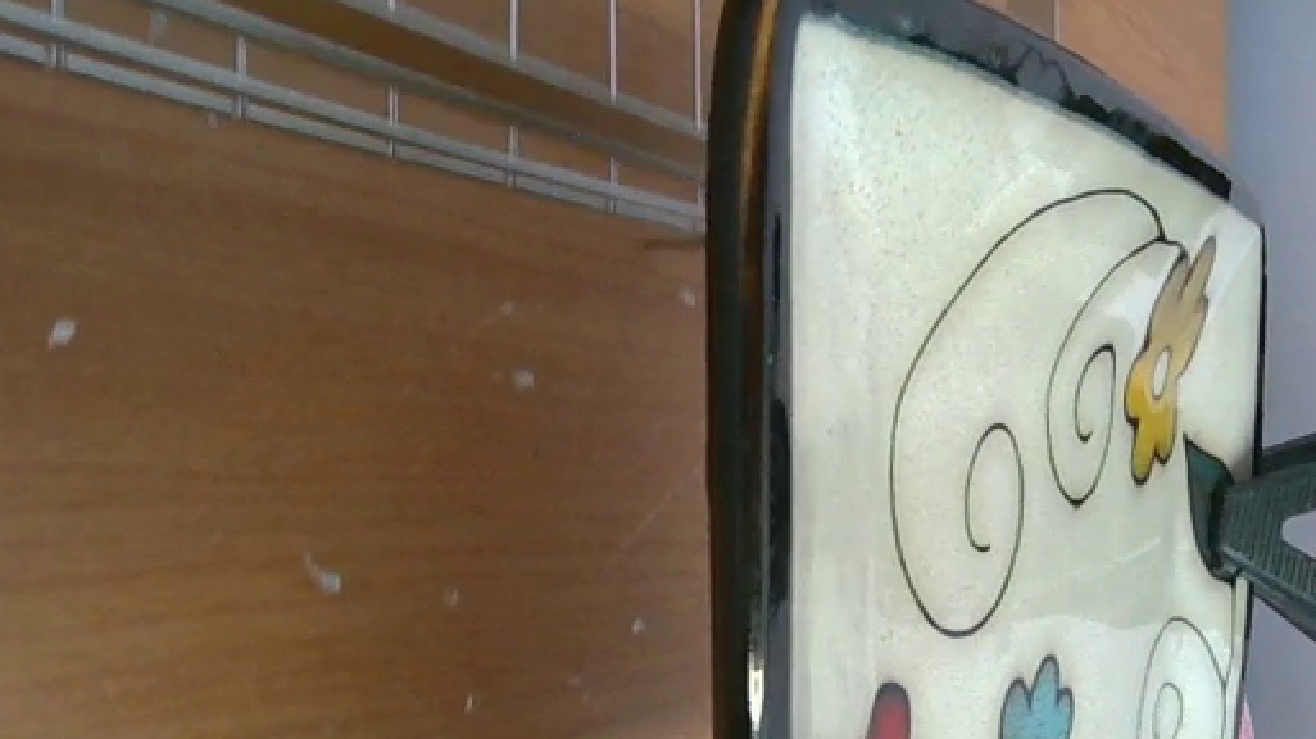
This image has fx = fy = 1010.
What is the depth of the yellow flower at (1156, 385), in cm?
18.5
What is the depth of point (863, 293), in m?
0.101
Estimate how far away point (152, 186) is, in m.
0.198
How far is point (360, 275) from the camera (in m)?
0.230
